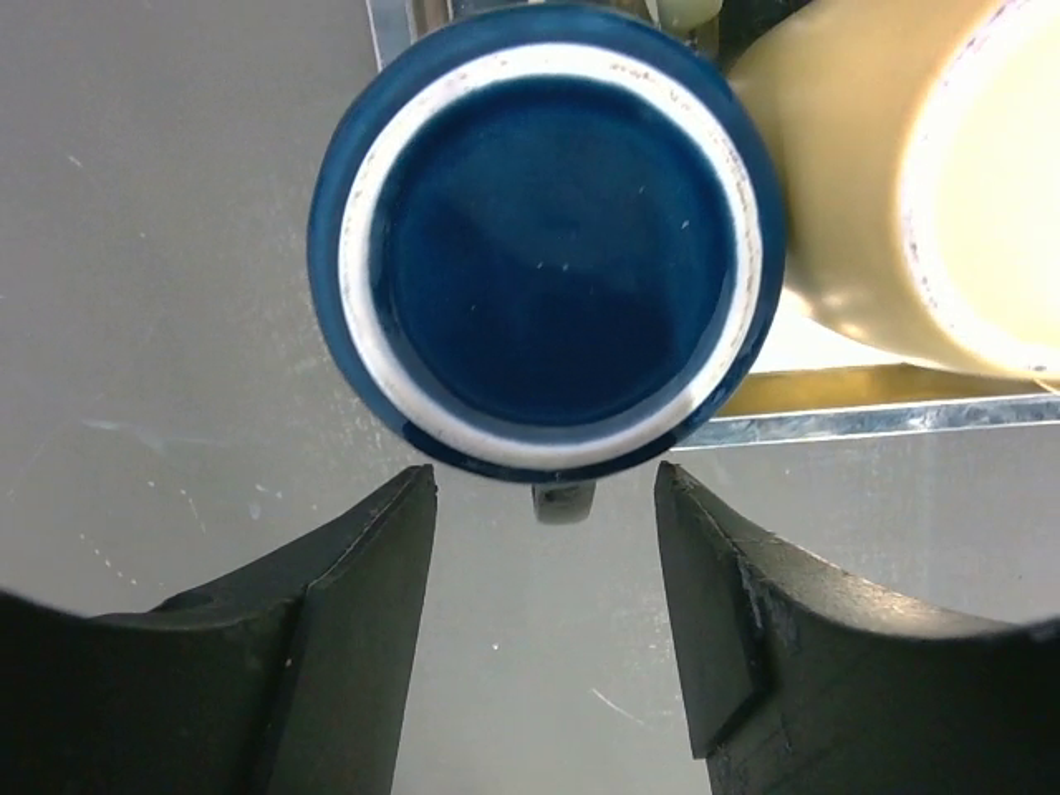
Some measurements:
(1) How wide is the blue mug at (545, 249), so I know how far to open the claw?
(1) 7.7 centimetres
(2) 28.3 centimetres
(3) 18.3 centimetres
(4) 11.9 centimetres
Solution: (1)
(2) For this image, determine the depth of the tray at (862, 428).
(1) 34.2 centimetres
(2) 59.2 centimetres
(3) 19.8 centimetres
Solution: (3)
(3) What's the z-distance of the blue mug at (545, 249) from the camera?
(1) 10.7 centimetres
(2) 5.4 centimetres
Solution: (1)
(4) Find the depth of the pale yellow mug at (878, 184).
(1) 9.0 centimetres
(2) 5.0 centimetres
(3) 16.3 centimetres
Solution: (1)
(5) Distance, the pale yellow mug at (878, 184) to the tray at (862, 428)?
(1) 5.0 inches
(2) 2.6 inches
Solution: (1)
